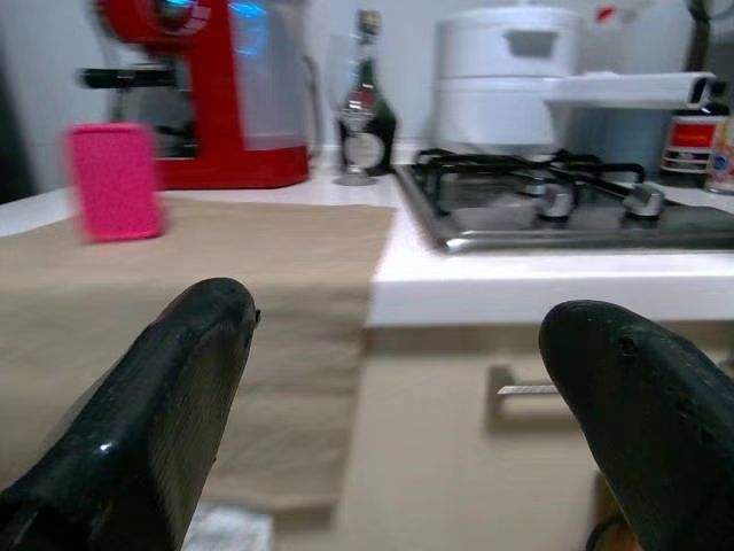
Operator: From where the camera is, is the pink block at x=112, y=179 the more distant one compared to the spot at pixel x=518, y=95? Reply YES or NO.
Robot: NO
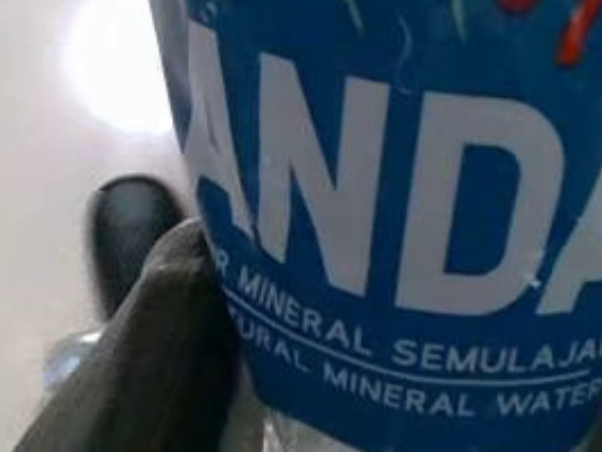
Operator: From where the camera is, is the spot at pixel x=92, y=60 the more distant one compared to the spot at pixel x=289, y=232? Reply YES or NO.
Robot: YES
